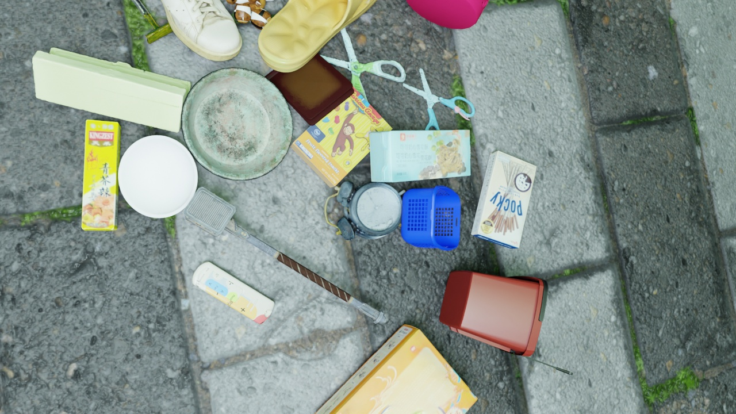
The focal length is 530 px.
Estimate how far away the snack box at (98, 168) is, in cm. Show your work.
Edges: (103, 120), (98, 230)
Actual span ~ 14.8 cm
Span in the image = sqrt((103 - 98)**2 + (230 - 120)**2) = 110 px
Depth = focal length * actual span / span in the image = 530 * 14.8 / 110 = 71.3 cm
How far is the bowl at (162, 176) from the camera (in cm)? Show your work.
Edges: (157, 135), (157, 218)
Actual span ~ 11.4 cm
Span in the image = 218 - 135 = 83 px
Depth = focal length * actual span / span in the image = 530 * 11.4 / 83 = 72.8 cm
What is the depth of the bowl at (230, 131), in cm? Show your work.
Edges: (236, 67), (236, 180)
Actual span ~ 16.1 cm
Span in the image = 180 - 67 = 113 px
Depth = focal length * actual span / span in the image = 530 * 16.1 / 113 = 75.5 cm
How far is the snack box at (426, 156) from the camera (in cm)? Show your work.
Edges: (369, 156), (470, 152)
Actual span ~ 15.6 cm
Span in the image = sqrt((470 - 369)**2 + (156 - 152)**2) = 101 px
Depth = focal length * actual span / span in the image = 530 * 15.6 / 101 = 81.9 cm
